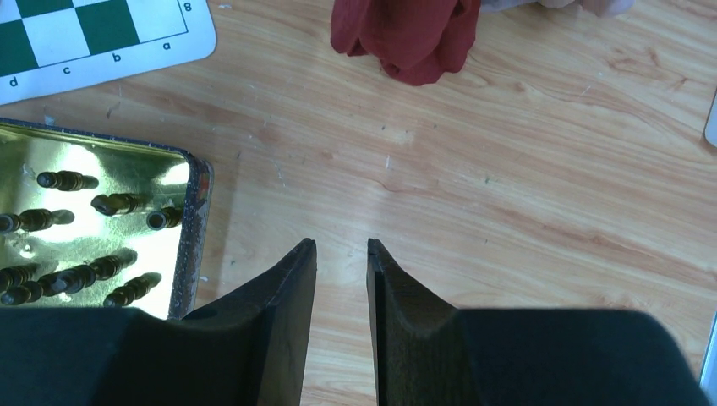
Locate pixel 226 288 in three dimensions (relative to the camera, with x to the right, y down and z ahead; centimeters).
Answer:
(-10.4, 7.1, 29.4)

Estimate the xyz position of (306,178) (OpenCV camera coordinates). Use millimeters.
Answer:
(-40, -18, 300)

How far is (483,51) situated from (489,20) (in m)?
0.03

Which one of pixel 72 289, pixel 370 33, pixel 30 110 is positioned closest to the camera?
pixel 370 33

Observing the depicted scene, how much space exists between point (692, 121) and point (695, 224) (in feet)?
0.33

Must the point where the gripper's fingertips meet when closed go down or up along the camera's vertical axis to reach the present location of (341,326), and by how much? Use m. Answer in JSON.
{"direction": "down", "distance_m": 0.086}

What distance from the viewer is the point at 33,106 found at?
0.27 meters

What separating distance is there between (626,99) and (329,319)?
34.2 cm

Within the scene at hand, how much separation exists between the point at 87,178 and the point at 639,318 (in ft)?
1.10

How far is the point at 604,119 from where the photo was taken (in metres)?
0.34

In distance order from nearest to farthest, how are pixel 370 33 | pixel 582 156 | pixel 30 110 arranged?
pixel 370 33, pixel 30 110, pixel 582 156

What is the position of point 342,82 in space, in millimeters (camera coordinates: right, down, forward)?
(-10, -99, 303)

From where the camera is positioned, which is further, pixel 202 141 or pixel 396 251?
pixel 396 251

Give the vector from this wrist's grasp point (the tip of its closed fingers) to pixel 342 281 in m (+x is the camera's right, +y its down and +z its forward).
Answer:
(-0.005, 0.048, 0.157)

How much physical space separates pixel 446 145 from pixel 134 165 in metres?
0.25

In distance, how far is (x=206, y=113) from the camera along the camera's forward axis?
288 mm

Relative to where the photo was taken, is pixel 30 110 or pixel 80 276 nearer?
pixel 80 276

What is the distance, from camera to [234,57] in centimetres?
29.0

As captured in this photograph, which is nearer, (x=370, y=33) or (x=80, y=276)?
(x=370, y=33)

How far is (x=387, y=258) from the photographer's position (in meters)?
0.12

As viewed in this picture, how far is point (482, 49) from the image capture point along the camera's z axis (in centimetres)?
31.9

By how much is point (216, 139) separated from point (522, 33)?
0.926 feet

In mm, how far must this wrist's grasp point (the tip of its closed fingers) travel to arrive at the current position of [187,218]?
138

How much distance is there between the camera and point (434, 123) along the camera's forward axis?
12.37 inches

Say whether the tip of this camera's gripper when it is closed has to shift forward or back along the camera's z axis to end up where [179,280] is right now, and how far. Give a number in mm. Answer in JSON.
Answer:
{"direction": "forward", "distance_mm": 93}

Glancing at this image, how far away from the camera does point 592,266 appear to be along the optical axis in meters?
0.34

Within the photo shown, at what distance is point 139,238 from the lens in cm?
28.1
